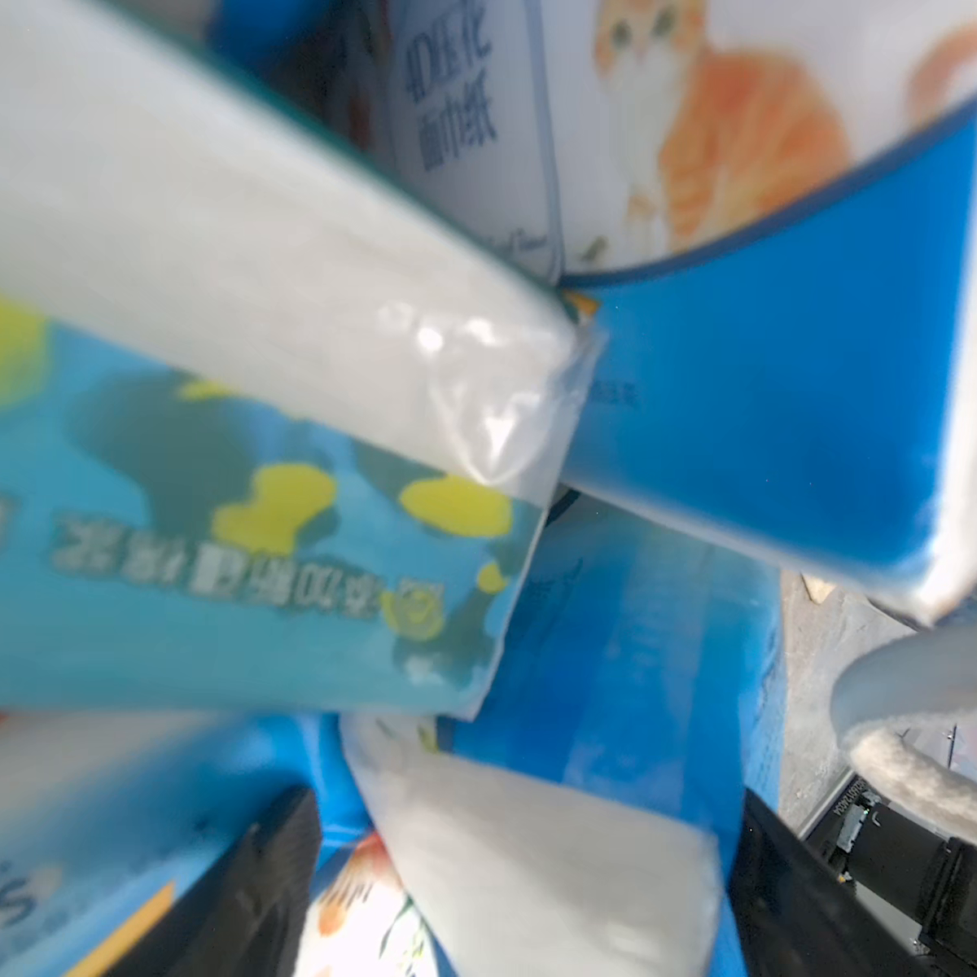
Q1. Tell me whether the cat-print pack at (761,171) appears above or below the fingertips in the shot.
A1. above

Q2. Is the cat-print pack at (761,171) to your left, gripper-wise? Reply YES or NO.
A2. NO

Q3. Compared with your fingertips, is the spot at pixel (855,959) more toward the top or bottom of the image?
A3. bottom

